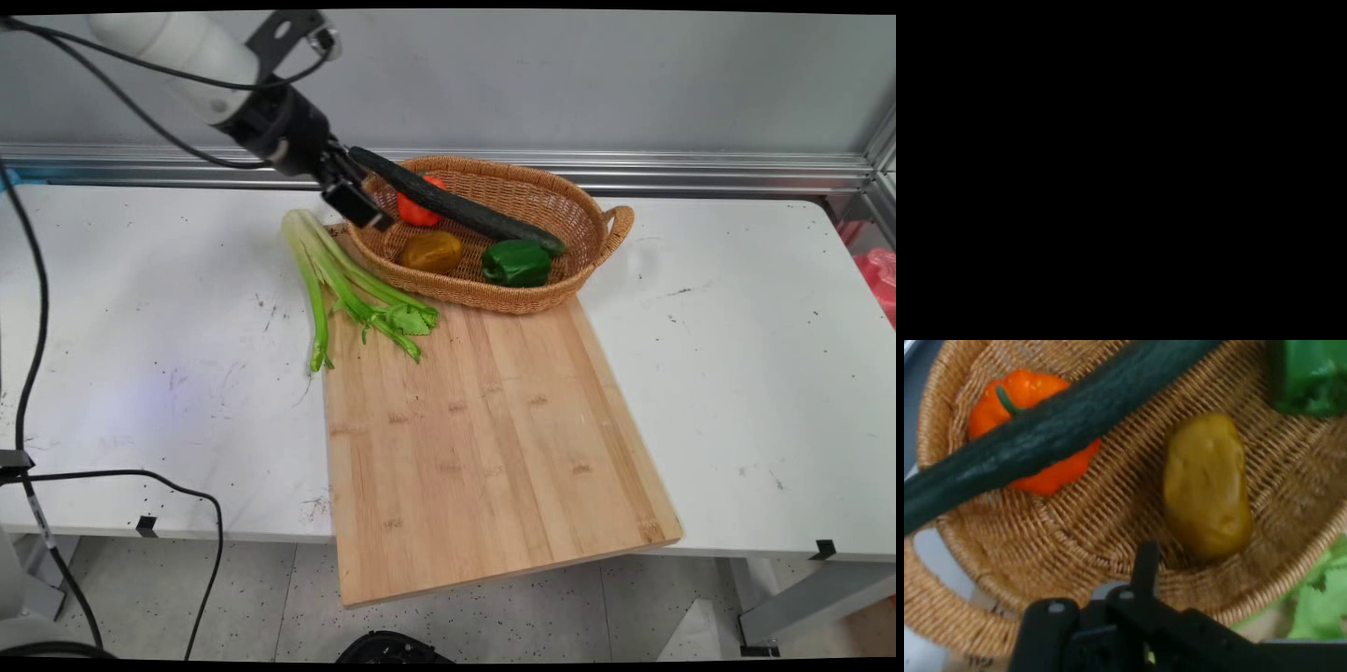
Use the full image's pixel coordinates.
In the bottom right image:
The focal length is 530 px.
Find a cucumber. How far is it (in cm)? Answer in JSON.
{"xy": [1123, 381], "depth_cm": 31.9}
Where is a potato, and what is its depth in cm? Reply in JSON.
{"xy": [1208, 484], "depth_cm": 31.6}
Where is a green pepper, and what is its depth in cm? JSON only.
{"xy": [1322, 348], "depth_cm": 33.3}
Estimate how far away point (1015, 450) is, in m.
0.275
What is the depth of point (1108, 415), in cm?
31.1
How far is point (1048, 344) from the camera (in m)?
0.395
